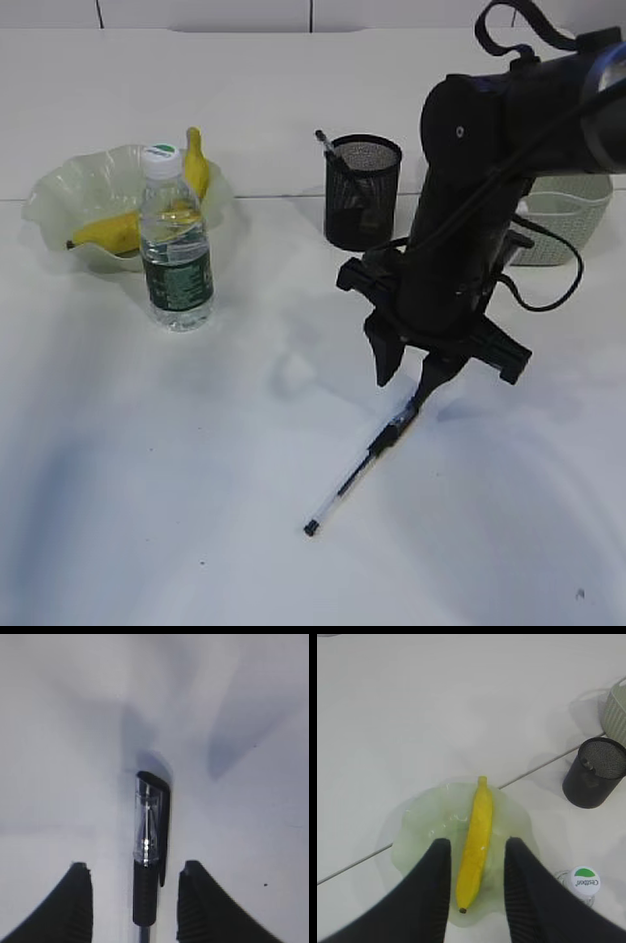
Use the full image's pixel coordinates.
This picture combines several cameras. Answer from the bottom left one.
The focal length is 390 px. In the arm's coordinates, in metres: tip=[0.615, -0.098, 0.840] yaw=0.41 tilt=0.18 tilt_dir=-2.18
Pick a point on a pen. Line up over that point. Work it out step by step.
Pen: at (149, 845)
Spot straight below the gripper: (144, 815)
Offset right in the image ≈ 0.002 m
Offset up in the image ≈ -0.013 m
Image right, in the arm's axes = (cos(yaw), sin(yaw)) = (cos(0.41), sin(0.41)) = (0.917, 0.399)
Image up, in the arm's axes = (-sin(yaw), cos(yaw)) = (-0.399, 0.917)
Move = offset right * image right + offset up * image up = 0.002 * (0.917, 0.399) + (-0.013) * (-0.399, 0.917) = (0.007, -0.011) m
Goal = tip + move = (0.615, -0.098) + (0.007, -0.011) = (0.622, -0.109) m
Distance to move = sqrt(0.007^2 + (-0.011)^2) = 0.013 m
Lined up already (within 0.02 m)? 0.013 < 0.02, so yes
